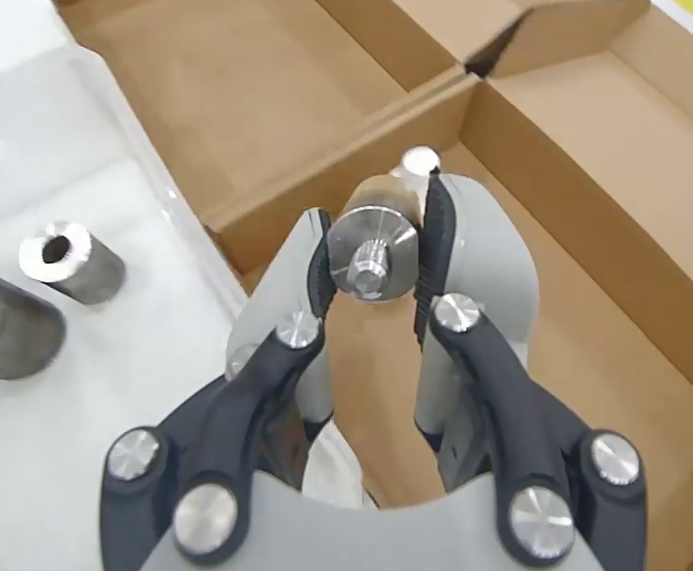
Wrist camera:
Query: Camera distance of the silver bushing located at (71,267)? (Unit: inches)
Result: 10.6
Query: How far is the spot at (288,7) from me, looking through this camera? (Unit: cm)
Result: 39.4
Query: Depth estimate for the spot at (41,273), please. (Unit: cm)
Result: 26.8
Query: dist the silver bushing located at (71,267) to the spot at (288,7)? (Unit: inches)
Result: 11.6
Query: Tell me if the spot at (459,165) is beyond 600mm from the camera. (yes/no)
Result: no
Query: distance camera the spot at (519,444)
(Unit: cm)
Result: 6.9
